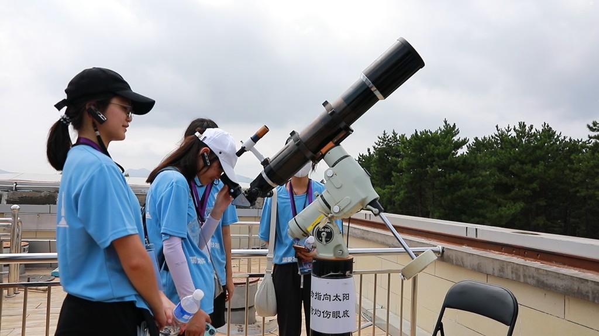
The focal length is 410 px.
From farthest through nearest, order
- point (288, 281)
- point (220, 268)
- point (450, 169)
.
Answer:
point (450, 169) → point (288, 281) → point (220, 268)

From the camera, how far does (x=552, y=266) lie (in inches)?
123

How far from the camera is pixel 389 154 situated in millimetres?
28156

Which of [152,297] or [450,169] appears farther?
[450,169]

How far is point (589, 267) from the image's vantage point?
2.92 metres

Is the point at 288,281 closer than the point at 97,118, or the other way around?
the point at 97,118

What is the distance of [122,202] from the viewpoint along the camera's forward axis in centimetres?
151

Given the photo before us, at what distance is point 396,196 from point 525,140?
9.11 meters

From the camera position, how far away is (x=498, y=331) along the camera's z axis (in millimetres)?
3516

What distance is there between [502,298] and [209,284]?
1.79 metres

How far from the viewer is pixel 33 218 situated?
9984 millimetres

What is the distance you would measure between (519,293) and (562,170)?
76.7 feet

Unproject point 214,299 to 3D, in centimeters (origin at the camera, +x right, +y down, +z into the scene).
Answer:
(-51, 79, 247)

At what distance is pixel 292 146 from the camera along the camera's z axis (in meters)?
1.98

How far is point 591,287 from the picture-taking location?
266 cm

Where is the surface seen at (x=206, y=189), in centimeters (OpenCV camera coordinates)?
(-54, 12, 238)

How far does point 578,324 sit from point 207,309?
2.48m

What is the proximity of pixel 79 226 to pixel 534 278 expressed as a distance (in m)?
3.10

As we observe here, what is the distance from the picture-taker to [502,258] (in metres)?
3.49

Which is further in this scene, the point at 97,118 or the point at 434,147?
the point at 434,147

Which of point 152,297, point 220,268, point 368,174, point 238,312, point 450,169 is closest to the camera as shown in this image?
point 152,297

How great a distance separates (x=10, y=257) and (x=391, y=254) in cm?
279

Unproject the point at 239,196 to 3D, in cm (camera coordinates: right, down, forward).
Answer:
(-32, 15, 217)
